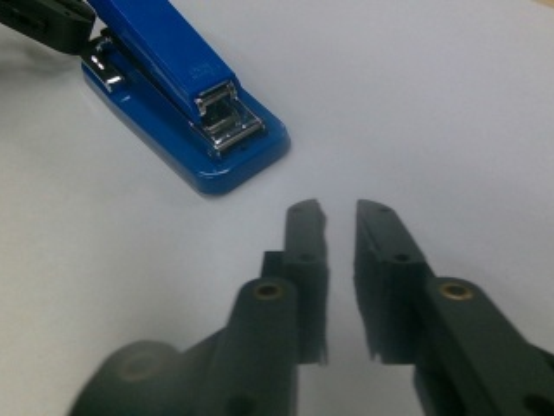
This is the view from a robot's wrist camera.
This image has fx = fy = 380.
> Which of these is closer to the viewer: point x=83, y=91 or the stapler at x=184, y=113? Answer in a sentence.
In this photo, of point x=83, y=91 and the stapler at x=184, y=113, the one closer to the camera is the stapler at x=184, y=113.
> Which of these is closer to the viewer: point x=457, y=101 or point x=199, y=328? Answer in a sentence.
In this photo, of point x=457, y=101 and point x=199, y=328, the one closer to the camera is point x=199, y=328.
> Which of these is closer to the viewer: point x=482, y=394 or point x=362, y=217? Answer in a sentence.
In this photo, of point x=482, y=394 and point x=362, y=217, the one closer to the camera is point x=482, y=394.
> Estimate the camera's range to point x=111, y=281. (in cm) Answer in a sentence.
In this image, the depth of point x=111, y=281 is roughly 14.7 centimetres.
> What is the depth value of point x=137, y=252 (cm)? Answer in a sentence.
The depth of point x=137, y=252 is 15.3 centimetres.
